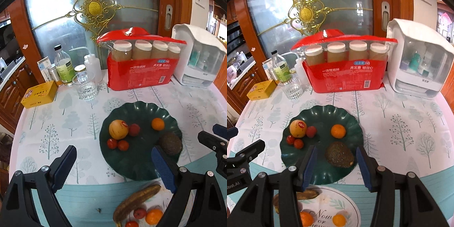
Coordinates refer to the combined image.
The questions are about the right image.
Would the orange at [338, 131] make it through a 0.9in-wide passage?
no
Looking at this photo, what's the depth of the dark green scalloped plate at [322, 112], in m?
Close to 0.342m.
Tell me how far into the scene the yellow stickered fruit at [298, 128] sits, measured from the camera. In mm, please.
About 280mm.
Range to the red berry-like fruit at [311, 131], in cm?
Looks like 28.8cm.
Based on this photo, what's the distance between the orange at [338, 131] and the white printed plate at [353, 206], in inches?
Estimated: 8.0in.
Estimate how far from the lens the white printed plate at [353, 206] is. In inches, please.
7.8in, roughly.
